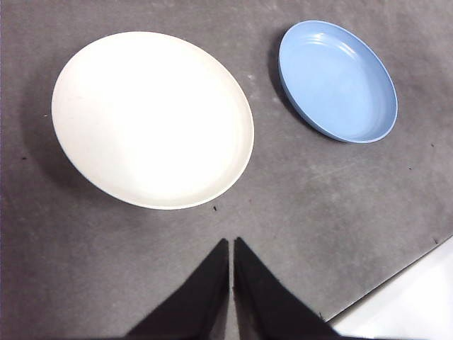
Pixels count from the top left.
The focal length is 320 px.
> Which side edge of the frame is the white plate at [152, 119] closest to: left or right?
A: left
B: right
A
> If the photo were rotated 360 degrees, which side would the blue plate at [338, 79] end up on, right or left?
A: left
B: right
B
> Which way should a virtual pan shift the view, right or left, so that the blue plate at [338, 79] drifts toward the edge?
A: left
B: right
A
